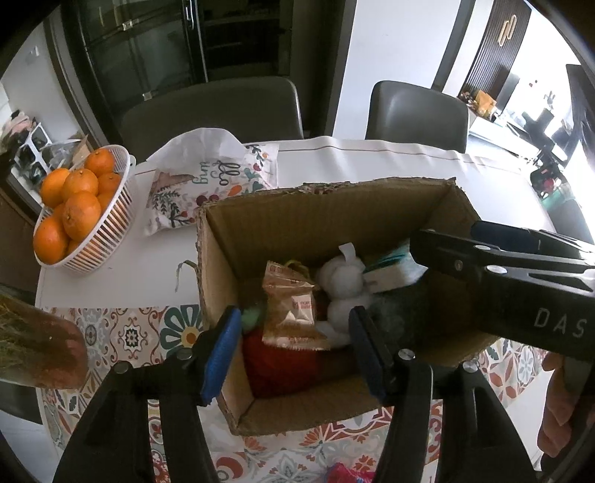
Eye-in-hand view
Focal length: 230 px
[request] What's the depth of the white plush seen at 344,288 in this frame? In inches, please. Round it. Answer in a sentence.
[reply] The white plush seen at 344,288 is at a depth of 9 in.
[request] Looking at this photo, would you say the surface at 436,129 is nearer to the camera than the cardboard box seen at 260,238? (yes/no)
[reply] no
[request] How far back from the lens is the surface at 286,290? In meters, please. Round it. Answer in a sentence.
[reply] The z-distance from the camera to the surface at 286,290 is 0.22 m.
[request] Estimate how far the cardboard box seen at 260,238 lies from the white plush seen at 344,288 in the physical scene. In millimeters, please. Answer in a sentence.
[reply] The direct distance between the white plush seen at 344,288 and the cardboard box seen at 260,238 works out to 95 mm.
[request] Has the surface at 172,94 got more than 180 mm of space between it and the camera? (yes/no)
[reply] yes
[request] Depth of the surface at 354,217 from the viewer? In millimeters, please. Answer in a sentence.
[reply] The surface at 354,217 appears at a camera distance of 200 mm.
